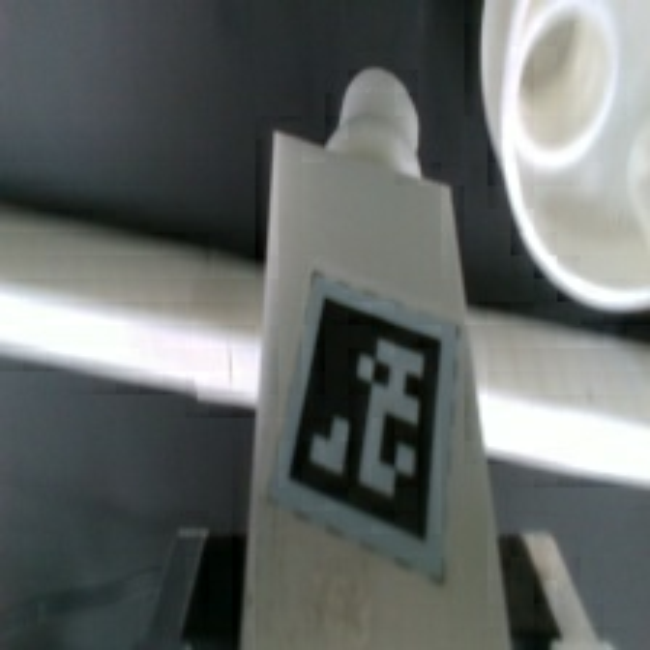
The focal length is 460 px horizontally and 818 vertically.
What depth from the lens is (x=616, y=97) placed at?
15.8 centimetres

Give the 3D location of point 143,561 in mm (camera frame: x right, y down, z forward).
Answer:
(-120, 88, 297)

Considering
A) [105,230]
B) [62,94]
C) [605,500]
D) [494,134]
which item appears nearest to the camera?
[494,134]

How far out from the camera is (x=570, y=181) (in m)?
0.167

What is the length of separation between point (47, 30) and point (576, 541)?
292 millimetres

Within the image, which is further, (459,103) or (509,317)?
(509,317)

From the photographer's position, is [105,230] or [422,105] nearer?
[422,105]

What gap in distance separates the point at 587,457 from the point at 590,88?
0.090m

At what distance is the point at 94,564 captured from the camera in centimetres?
30.1

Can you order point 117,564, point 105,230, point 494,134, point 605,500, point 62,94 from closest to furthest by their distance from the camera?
point 494,134 < point 62,94 < point 105,230 < point 605,500 < point 117,564

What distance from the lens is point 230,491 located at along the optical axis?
26.7 centimetres

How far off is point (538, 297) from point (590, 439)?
0.039 metres

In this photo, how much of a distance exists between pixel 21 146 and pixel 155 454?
4.37 inches

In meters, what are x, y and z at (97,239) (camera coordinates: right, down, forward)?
(-0.104, -0.020, 0.205)

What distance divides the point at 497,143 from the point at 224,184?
10.8cm

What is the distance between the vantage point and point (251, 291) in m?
0.201

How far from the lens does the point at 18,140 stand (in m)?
0.193

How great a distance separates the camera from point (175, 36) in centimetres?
17.3

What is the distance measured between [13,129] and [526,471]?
25.7 cm

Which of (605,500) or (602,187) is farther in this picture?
(605,500)

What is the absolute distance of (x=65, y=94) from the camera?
0.184 meters

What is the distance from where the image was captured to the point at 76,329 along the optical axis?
0.189 meters

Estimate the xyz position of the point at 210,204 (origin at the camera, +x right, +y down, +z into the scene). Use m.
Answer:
(-0.051, -0.028, 0.197)
